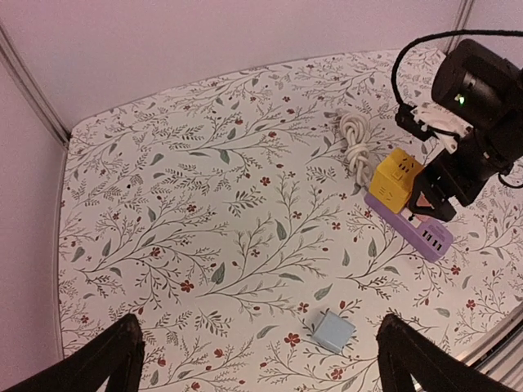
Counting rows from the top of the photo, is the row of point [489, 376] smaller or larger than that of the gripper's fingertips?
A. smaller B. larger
B.
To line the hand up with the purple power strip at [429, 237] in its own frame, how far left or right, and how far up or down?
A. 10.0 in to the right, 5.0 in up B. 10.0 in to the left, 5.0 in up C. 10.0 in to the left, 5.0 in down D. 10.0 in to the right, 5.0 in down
D.
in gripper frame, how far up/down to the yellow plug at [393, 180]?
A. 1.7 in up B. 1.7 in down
B.
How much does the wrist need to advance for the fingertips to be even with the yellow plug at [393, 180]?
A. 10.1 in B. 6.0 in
A.
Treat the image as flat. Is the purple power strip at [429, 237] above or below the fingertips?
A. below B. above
B.
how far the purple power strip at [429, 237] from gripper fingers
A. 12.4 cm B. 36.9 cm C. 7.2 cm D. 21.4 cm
B.
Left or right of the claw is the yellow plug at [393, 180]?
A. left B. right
B.
